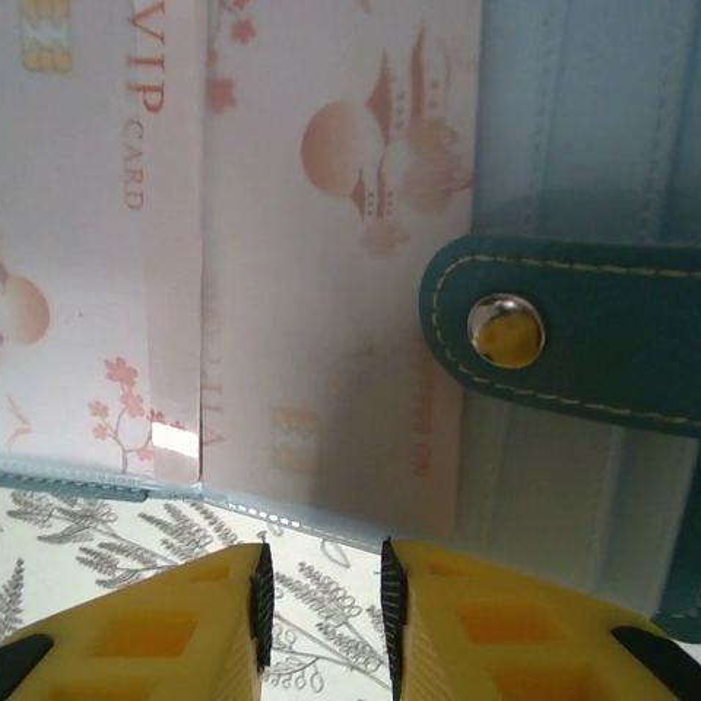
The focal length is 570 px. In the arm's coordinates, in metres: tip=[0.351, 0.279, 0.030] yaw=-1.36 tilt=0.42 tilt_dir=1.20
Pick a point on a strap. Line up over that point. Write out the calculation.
Strap: pixel (665, 335)
Going straight down, the gripper lands at: (340, 547)
Error right in the picture ≈ 0.044 m
Error up in the picture ≈ 0.042 m
Picture right, in the arm's axes = (cos(yaw), sin(yaw)) = (cos(-1.36), sin(-1.36)) = (0.209, -0.978)
Picture up, in the arm's axes = (-sin(yaw), cos(yaw)) = (0.978, 0.209)
Move = error right × picture right + error up × picture up = 0.044 × (0.209, -0.978) + 0.042 × (0.978, 0.209) = (0.050, -0.034) m
Target = tip + move = (0.351, 0.279) + (0.050, -0.034) = (0.401, 0.245) m
Length of the move = √(0.050² + (-0.034)²) = 0.060 m
Already lined up (within 0.02 m)? 0.060 ≥ 0.02, so no
